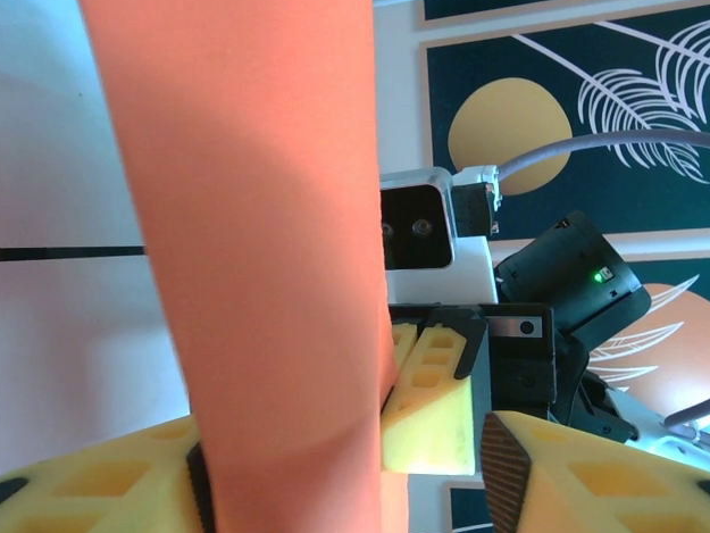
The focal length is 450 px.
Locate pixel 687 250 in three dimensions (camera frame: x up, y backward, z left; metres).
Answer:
(0.023, -0.629, -0.469)

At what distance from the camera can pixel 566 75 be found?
0.68 metres

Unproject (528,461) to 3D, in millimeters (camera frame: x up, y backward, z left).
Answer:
(-30, -70, -27)

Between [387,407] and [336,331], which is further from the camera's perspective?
[387,407]

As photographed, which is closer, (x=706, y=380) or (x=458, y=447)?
(x=458, y=447)

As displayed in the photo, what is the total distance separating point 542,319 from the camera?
0.20 metres

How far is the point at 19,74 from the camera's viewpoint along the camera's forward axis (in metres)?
0.14

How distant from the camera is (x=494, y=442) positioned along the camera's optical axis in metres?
0.09

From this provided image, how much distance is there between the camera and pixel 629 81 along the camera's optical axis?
0.66 metres

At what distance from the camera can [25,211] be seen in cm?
13.9

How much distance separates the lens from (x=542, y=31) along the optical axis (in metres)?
0.68

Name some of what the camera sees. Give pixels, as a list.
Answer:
- paper (266, 253)

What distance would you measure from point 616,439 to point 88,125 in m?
0.32

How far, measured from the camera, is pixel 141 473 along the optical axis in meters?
0.07

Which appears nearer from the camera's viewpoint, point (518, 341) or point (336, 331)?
point (336, 331)

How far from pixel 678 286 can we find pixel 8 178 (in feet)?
2.46

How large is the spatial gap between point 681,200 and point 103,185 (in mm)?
731

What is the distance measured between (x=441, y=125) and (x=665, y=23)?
1.127 feet
